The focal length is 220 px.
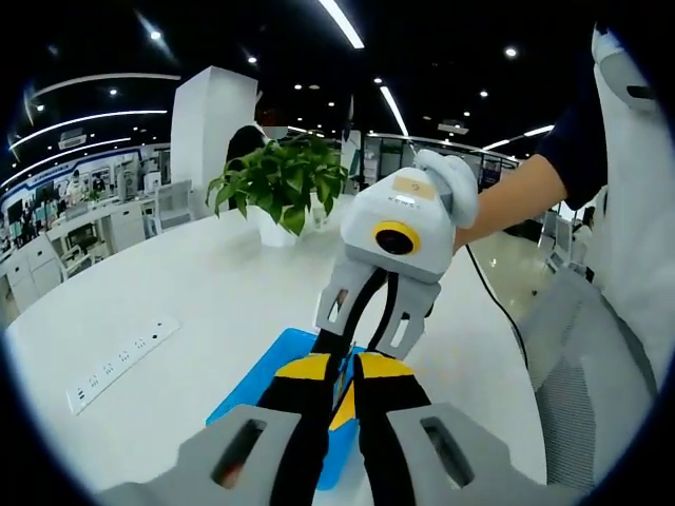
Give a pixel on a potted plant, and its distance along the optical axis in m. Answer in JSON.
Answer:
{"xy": [280, 186], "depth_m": 0.516}

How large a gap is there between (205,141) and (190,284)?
9.351 ft

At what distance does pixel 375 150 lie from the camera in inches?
211.08

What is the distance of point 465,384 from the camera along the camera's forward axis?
23.0 cm

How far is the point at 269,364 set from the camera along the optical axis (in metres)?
0.220

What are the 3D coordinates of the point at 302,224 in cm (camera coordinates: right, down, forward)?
(-10.2, -7.6, 56.1)

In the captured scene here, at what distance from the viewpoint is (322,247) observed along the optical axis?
662mm

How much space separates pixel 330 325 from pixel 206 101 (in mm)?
3327

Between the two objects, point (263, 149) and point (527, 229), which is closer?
point (263, 149)

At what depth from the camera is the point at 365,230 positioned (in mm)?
132

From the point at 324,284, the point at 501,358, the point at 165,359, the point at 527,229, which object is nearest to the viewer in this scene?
the point at 165,359

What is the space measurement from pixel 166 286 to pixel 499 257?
4.039 m

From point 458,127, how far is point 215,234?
5894 mm

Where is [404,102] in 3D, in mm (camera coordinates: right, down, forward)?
(1343, -3255, 3868)

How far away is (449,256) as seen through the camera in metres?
0.132

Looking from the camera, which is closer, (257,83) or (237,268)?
(237,268)

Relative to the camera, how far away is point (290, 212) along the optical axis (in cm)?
54.9

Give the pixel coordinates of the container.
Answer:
(265, 386)

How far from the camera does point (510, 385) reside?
209 millimetres
